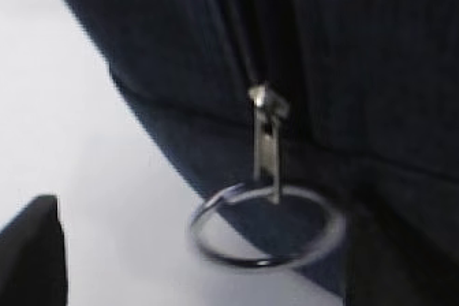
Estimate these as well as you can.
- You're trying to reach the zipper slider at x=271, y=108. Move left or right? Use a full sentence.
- The lateral correction needed for the zipper slider at x=271, y=108 is to the right.
